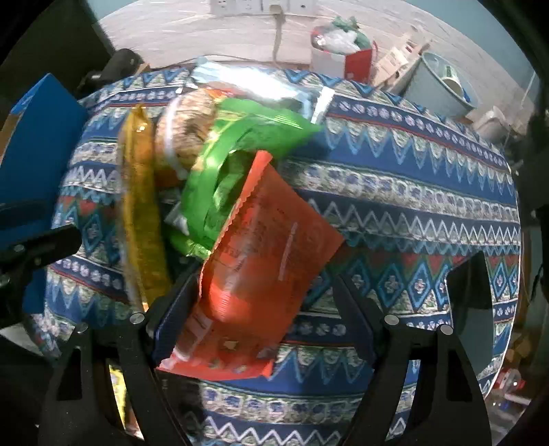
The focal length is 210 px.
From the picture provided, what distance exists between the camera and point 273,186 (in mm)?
113

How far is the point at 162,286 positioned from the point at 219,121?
11.9cm

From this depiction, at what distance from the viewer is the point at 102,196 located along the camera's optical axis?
0.167 metres

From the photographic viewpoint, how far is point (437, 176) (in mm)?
166

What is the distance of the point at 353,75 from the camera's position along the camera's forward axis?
0.436 meters

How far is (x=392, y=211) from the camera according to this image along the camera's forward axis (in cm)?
16.9

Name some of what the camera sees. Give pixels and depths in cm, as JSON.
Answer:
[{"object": "orange packet", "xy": [270, 240], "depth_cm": 11.2}]

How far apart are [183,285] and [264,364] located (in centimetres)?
8.8

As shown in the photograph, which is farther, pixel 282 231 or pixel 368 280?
pixel 368 280

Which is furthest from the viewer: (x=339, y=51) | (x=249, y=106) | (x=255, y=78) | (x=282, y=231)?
(x=339, y=51)

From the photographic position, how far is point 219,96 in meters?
0.155

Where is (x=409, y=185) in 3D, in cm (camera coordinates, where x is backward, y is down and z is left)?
(-16.9, -3.5, -13.9)

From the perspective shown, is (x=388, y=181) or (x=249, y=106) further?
(x=388, y=181)

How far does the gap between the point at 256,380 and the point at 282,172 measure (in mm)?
177

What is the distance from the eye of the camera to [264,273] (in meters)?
0.110

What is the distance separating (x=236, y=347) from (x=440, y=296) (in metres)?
0.194

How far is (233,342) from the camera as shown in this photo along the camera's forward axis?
0.351 ft

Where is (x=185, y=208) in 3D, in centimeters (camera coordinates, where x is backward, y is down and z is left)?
(-13.0, -0.8, 5.2)
